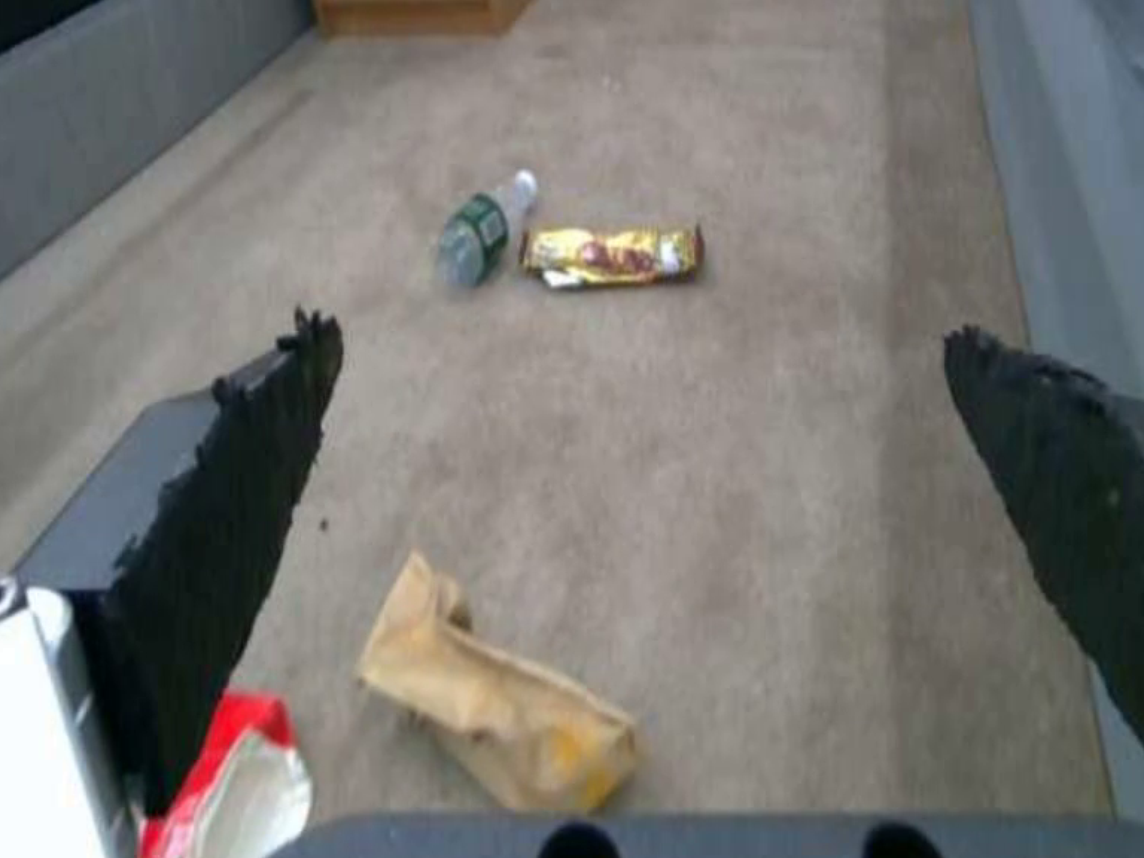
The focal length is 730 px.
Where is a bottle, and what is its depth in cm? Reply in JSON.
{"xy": [481, 231], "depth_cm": 81.7}
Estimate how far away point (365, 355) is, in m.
0.78
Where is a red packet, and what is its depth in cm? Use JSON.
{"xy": [231, 791], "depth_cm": 42.3}
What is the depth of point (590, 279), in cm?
80.7
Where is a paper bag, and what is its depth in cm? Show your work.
Location: (499, 703)
Edge pixels: (376, 615), (610, 795)
Size in the image = √((610 - 376)² + (795 - 615)²) = 295 px
Actual size ≈ 17.5 cm
Depth = focal length · actual size / size in the image = 730 · 17.5 / 295 = 43.3 cm
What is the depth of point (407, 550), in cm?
60.3
